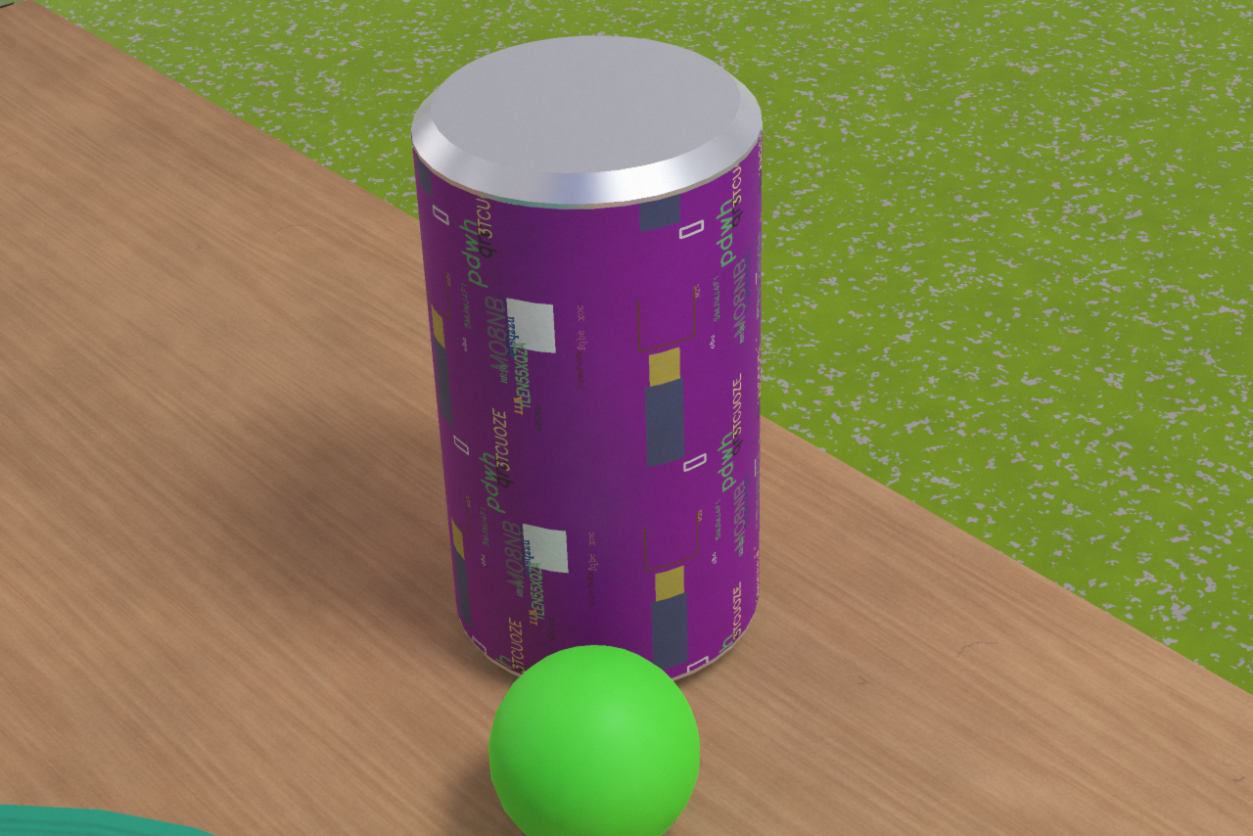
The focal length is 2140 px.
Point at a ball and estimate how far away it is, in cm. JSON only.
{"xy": [594, 746], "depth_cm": 38.3}
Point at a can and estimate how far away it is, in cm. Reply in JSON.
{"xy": [596, 347], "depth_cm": 39.2}
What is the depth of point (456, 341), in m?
0.41
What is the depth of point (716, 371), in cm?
40.7
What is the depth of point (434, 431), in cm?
52.7
